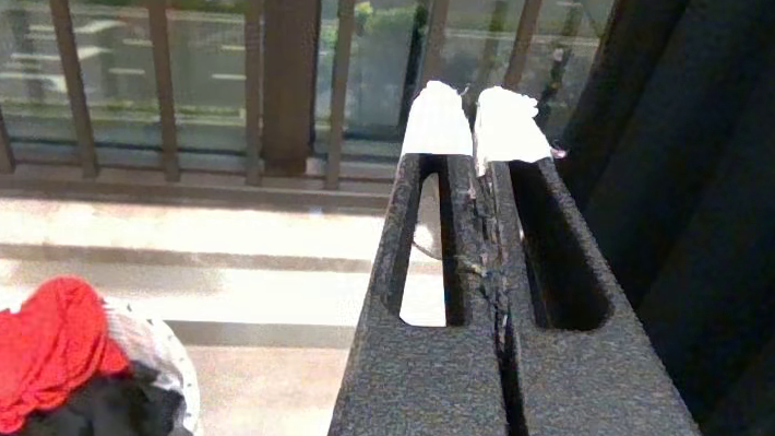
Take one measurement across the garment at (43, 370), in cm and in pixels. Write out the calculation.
Physical size ≈ 12.1 cm
Endpoints: (16, 312), (59, 404)
Size in the image = √((59 − 16)² + (404 − 312)²) = 102 px
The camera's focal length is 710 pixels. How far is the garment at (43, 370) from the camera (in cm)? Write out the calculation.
Distance = focal length × physical size ÷ size in the image = 710 × 12.1 ÷ 102 = 84.2 cm
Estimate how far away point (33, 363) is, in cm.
82.2
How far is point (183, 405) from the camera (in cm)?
78.6
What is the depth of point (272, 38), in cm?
100.5
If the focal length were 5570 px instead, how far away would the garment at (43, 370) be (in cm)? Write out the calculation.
Distance = focal length × physical size ÷ size in the image = 5570 × 12.1 ÷ 102 = 660.8 cm
